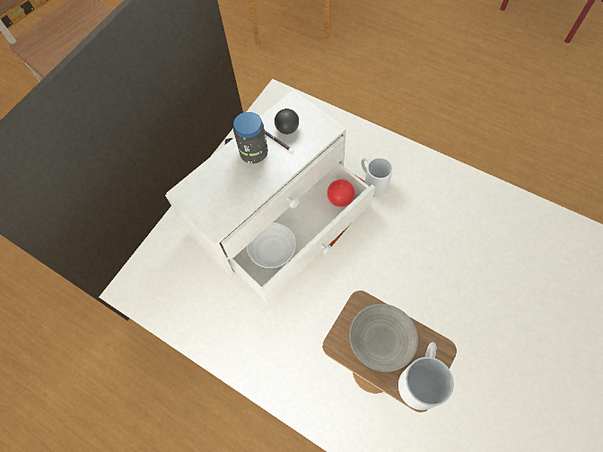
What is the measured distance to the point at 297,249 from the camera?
138.5cm

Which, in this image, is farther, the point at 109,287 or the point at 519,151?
the point at 519,151

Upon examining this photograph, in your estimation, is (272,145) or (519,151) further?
(519,151)

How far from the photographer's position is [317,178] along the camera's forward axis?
1327 mm

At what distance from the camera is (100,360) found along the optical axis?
75.27 inches

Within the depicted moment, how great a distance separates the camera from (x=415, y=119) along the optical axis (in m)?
2.36

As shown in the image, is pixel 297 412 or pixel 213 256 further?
pixel 213 256

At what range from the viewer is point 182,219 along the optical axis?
50.84 inches

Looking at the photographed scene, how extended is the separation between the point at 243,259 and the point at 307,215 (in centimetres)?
23.1

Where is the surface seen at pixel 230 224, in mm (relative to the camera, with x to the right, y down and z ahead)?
(-177, -3, 1174)

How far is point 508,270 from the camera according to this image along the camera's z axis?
1.35 metres

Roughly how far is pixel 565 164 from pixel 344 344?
5.734 ft

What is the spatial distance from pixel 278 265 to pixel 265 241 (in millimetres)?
90

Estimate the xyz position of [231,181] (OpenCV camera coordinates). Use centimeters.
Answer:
(-18.2, -11.5, 122.7)

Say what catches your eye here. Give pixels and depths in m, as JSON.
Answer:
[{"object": "ball", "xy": [286, 121], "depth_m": 1.228}, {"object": "jar", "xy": [250, 137], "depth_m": 1.148}, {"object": "mug", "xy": [378, 170], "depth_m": 1.468}]

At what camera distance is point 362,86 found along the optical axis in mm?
2462

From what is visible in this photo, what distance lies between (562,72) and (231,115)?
1.70 metres

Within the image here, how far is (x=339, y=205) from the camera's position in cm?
140.3
